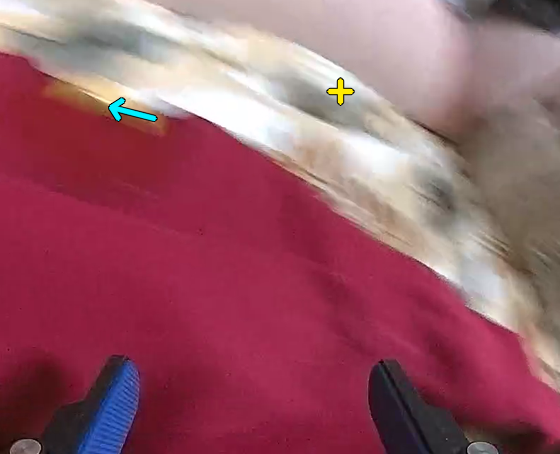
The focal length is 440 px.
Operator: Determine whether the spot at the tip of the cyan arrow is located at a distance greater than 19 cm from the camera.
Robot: yes
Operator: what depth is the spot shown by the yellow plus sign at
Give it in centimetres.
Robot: 45.2
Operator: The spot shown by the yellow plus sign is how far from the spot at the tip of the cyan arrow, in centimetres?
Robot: 28.0
